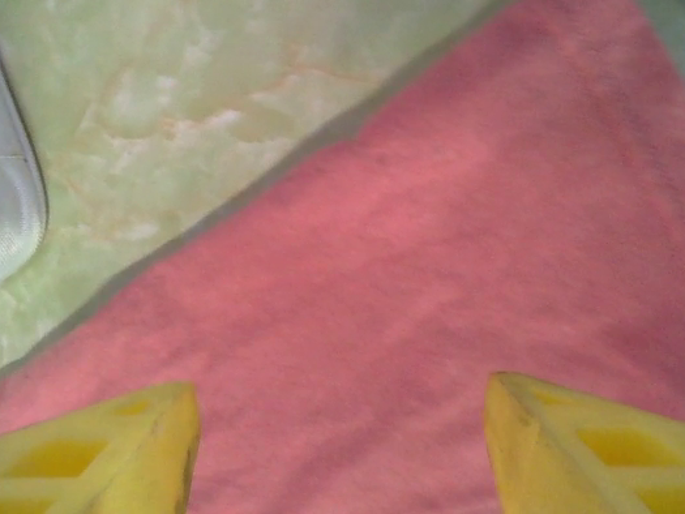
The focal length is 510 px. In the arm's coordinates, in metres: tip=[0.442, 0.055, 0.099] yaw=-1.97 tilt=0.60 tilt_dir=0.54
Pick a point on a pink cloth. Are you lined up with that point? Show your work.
Pink cloth: at (534, 214)
Spot straight below the gripper: (463, 289)
Error right in the picture ≈ 0.021 m
Error up in the picture ≈ 0.025 m
Picture right, in the arm's axes = (cos(yaw), sin(yaw)) = (cos(-1.97), sin(-1.97)) = (-0.389, -0.921)
Picture up, in the arm's axes = (-sin(yaw), cos(yaw)) = (0.921, -0.389)
Move = error right · picture right + error up · picture up = 0.021 · (-0.389, -0.921) + 0.025 · (0.921, -0.389) = (0.015, -0.029) m
Goal = tip + move = (0.442, 0.055) + (0.015, -0.029) = (0.457, 0.026) m
Distance to move = √(0.015² + (-0.029)²) = 0.033 m
Lined up (within 0.02 m)? 0.033 ≥ 0.02, so no
